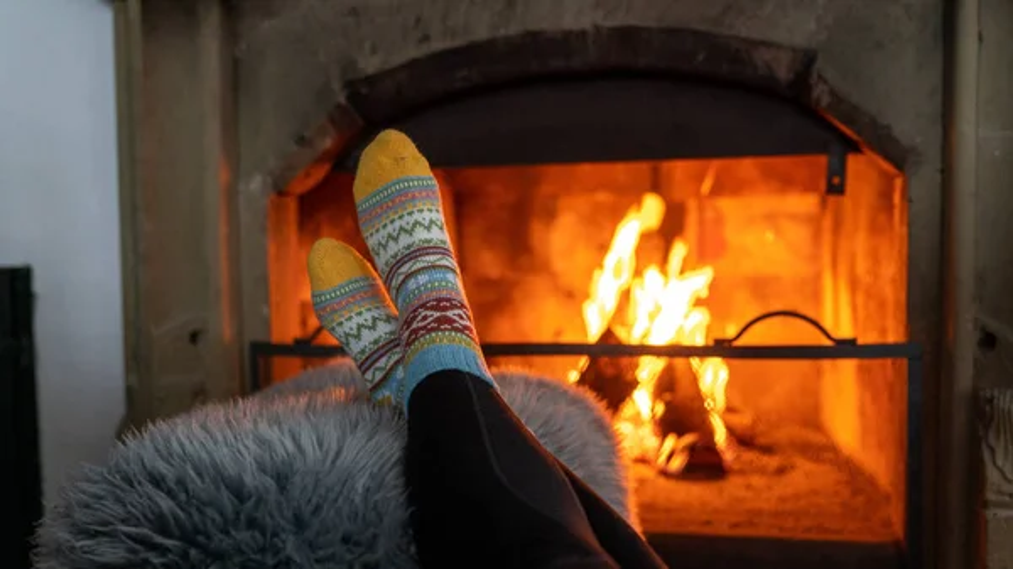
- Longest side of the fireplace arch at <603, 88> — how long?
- From one end to the other, the fireplace arch at <603, 88> is roughly 0.83 metres.
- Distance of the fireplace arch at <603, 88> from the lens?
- From where the picture was taken, the fireplace arch at <603, 88> is about 1.65 metres away.
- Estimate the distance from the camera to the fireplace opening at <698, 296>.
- The z-distance from the camera to the fireplace opening at <698, 296> is 1.95 metres.
